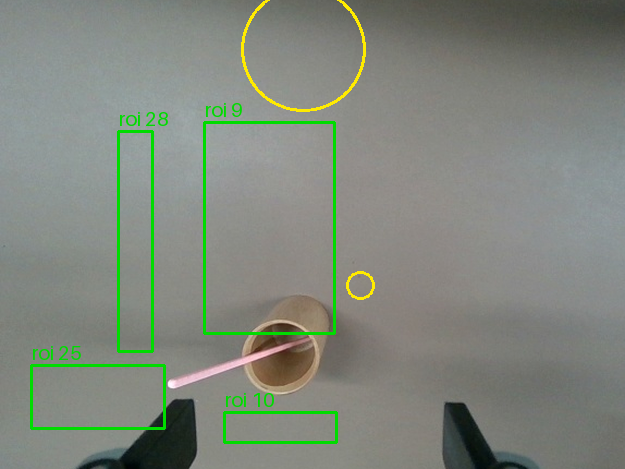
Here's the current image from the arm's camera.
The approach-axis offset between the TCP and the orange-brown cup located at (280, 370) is 31.4 cm.
